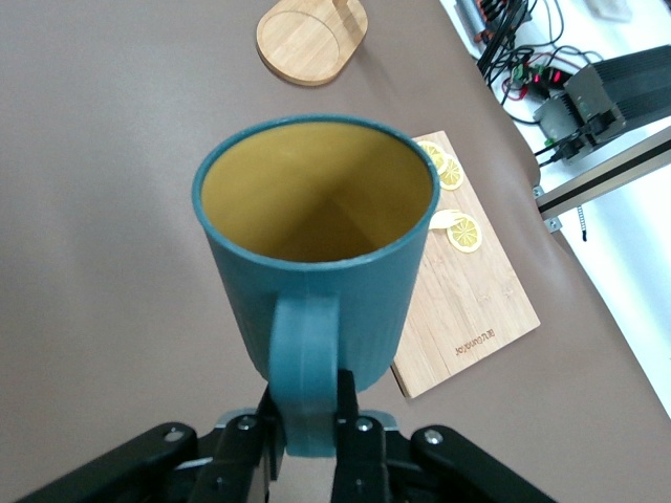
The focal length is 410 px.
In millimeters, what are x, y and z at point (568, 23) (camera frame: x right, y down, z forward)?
(495, -501, 867)

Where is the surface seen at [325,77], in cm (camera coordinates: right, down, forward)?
(-2.0, -26.7, 60.3)

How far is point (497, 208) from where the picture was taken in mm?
633

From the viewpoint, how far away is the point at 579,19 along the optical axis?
885 mm

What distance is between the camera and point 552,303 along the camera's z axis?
61.7 cm

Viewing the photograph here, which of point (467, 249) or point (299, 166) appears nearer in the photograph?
point (299, 166)

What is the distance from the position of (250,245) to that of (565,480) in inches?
23.31

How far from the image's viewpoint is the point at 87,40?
1.694 feet

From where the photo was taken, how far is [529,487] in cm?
9.1

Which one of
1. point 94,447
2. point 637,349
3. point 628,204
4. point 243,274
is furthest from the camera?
point 628,204

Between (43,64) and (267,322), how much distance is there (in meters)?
0.556

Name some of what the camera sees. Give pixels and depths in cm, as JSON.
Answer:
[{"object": "cup", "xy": [314, 240], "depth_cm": 19.6}]

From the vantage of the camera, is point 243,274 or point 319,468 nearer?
point 243,274

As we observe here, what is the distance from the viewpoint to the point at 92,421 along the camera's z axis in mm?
404

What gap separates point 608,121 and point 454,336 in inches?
17.61

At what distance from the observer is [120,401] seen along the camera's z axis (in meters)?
0.416

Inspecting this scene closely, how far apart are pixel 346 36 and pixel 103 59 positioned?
35.0cm

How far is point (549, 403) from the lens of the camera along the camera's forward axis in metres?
0.569
